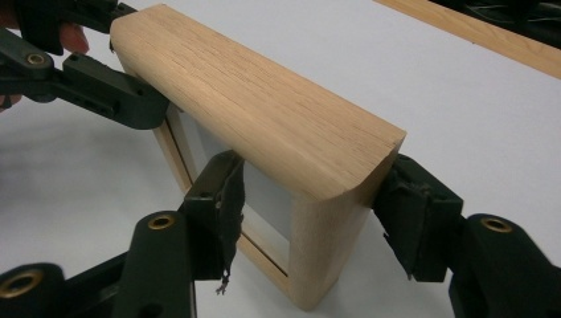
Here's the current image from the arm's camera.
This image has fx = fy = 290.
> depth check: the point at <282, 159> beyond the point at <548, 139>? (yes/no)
No.
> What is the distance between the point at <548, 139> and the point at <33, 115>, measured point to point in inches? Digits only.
17.4
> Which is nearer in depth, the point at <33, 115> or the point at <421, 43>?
point at <33, 115>
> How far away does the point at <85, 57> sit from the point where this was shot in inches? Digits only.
4.5
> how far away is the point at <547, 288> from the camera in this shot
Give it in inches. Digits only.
1.9
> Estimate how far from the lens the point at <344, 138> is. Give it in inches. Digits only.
2.7
